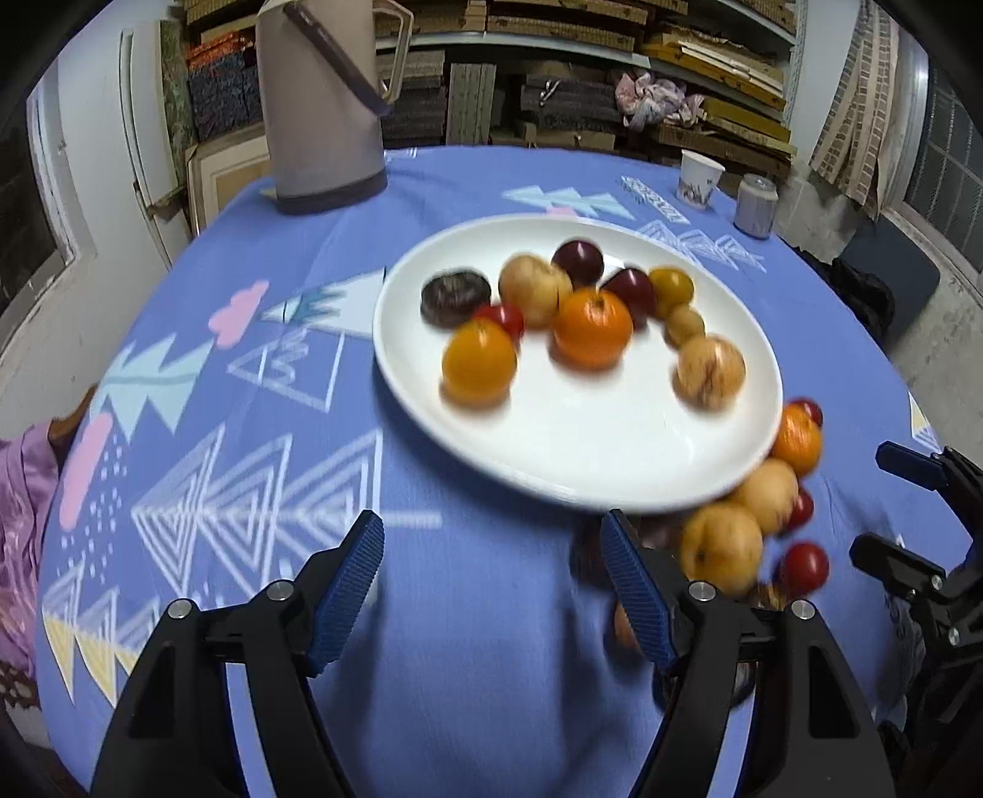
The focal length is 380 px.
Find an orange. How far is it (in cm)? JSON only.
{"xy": [591, 325], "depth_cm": 19.3}
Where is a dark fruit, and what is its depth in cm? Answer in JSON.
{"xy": [630, 283], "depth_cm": 21.8}
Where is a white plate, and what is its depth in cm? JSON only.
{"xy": [606, 441], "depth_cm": 18.8}
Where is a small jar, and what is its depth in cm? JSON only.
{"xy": [755, 195], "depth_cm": 37.6}
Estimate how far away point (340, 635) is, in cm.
7.6
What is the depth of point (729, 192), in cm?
117.0
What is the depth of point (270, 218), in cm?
37.9
